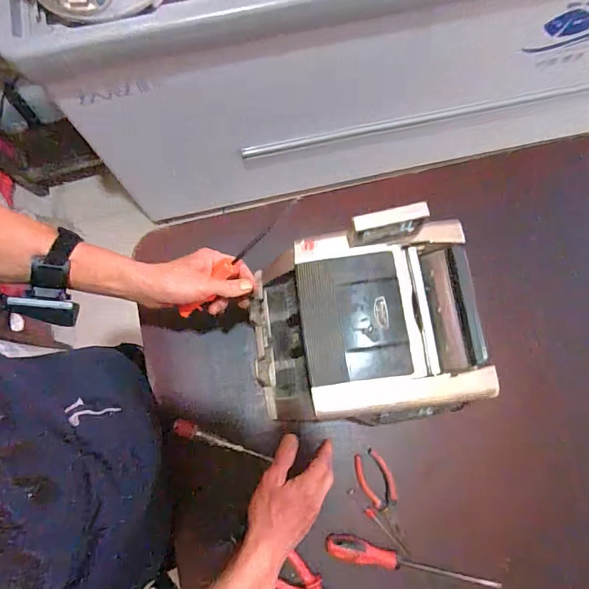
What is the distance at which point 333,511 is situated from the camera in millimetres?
624

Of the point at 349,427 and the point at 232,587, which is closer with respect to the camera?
the point at 232,587

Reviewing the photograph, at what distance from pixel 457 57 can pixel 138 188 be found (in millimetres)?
933

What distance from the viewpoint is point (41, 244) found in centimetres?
44.3

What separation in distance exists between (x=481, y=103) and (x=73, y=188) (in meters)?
1.39

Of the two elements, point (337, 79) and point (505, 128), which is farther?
point (505, 128)

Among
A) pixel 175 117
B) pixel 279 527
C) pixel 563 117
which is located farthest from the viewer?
pixel 563 117

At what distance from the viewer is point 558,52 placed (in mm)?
1043

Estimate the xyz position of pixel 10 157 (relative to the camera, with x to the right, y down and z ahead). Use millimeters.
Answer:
(-920, -442, 1343)

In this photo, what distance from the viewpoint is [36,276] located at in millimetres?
457

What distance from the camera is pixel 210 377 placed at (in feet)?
2.19

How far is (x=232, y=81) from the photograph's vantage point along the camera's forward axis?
37.53 inches

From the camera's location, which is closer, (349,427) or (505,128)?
(349,427)

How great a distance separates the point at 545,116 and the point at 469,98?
13.70 inches

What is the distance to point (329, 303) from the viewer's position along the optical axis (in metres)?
0.54

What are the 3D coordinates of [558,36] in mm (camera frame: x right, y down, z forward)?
(631, -616, 992)

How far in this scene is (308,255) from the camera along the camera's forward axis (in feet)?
1.82

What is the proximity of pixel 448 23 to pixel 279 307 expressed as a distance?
75.4cm

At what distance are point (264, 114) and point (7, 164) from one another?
0.91 metres

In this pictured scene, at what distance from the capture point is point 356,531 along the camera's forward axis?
2.026 ft

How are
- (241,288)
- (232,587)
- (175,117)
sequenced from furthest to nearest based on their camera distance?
(175,117)
(241,288)
(232,587)

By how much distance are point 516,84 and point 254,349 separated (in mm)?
1054

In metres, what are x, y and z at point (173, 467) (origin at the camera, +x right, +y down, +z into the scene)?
(-0.180, 0.256, 0.615)
